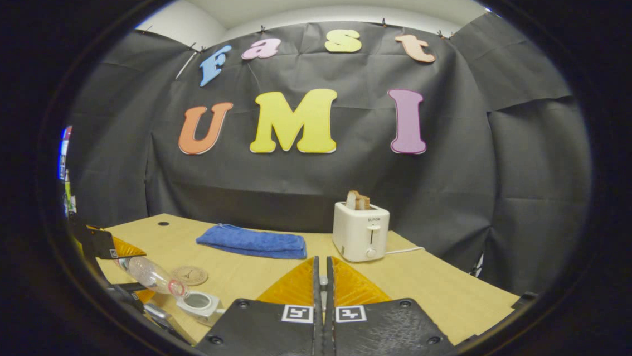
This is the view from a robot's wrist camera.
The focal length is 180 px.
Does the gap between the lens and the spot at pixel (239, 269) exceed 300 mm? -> yes
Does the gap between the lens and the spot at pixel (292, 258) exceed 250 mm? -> yes
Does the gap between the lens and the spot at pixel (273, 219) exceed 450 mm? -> yes
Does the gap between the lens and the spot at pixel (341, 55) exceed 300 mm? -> yes
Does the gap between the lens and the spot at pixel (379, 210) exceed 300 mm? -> yes
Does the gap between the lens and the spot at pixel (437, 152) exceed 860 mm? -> no
